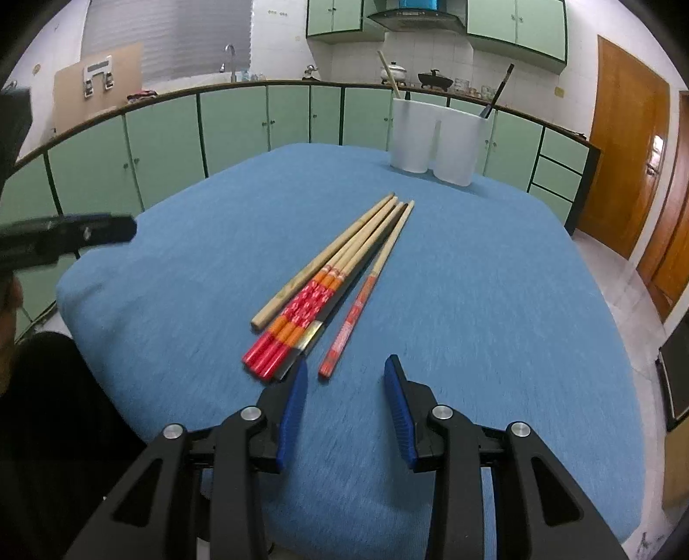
[request] between the blue tablecloth near column 475, row 302 and the white two-compartment holder near column 436, row 141 which is further from camera
Answer in JSON.
[reply] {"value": "white two-compartment holder"}
[request] Estimate the camera's range to the surface at column 313, row 157. Report lengths in cm. Roughly is fine. Answer in JSON.
[reply] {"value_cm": 46}
[request] So how far away from us is the surface at column 397, row 253 in this picture, in cm? Roughly is fine. Answer in JSON.
[reply] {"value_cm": 21}
